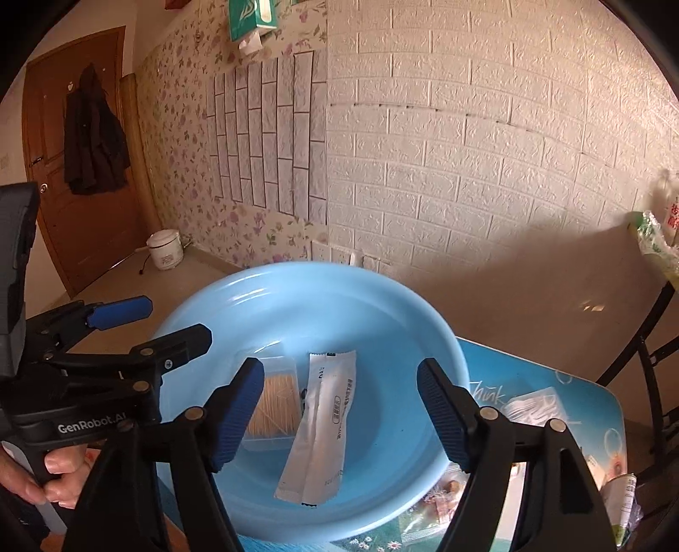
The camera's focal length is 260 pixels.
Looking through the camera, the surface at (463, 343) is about 31.5 centimetres away.
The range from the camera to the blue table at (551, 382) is 24.9 centimetres.
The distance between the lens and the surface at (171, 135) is 105.4 centimetres.
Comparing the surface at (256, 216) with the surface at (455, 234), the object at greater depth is the surface at (256, 216).
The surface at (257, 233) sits 108.9 centimetres from the camera.
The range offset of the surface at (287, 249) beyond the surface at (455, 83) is 61.9 centimetres.
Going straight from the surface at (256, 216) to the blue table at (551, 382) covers 110.5 centimetres.
